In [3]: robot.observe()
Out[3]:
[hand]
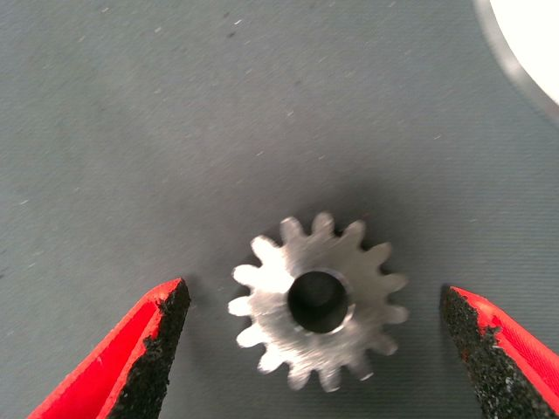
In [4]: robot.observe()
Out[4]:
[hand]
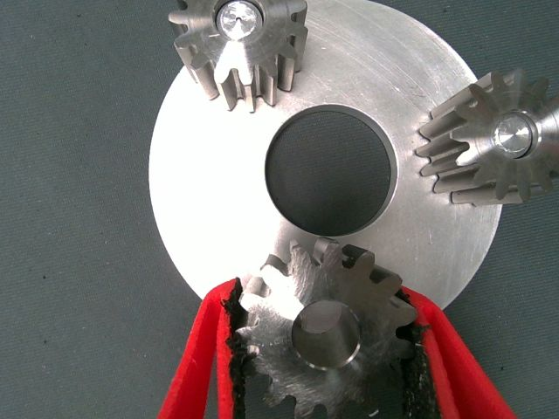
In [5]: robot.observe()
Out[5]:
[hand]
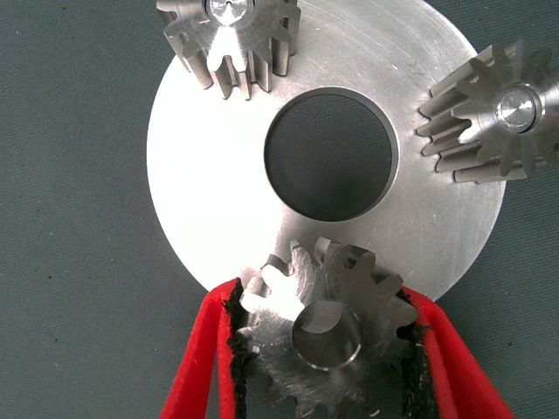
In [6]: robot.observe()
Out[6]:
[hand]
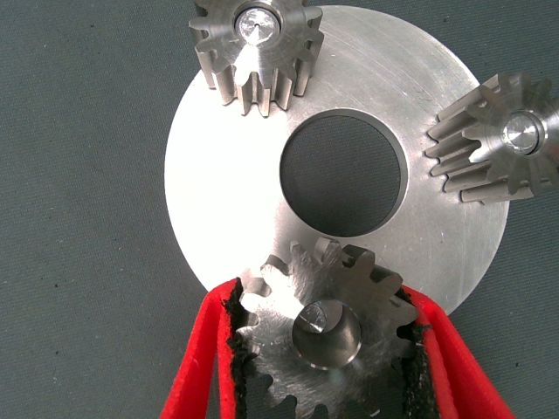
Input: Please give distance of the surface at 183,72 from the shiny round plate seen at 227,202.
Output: 56 millimetres
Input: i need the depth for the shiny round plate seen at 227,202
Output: 126 millimetres
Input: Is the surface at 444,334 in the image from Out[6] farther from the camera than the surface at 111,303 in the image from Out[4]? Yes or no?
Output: no
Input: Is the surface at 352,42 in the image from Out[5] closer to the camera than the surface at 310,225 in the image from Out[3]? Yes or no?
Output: no
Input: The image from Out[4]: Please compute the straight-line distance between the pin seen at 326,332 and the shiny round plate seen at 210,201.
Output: 67 millimetres
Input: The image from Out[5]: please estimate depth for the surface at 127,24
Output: 128 millimetres
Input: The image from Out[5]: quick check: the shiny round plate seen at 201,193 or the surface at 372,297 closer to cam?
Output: the surface at 372,297
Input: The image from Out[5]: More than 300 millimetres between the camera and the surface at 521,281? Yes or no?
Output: no
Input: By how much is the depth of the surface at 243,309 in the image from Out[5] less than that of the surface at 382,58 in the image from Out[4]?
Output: 48 millimetres
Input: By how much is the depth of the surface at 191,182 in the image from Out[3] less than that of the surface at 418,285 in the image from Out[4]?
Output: 23 millimetres
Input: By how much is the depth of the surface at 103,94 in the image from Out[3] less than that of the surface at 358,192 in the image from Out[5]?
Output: 26 millimetres
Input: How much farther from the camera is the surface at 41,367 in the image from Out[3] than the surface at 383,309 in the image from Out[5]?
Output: 30 millimetres
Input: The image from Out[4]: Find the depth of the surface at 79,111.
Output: 129 millimetres
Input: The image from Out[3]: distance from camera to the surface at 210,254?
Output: 104 millimetres
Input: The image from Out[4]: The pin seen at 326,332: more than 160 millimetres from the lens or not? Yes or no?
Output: no
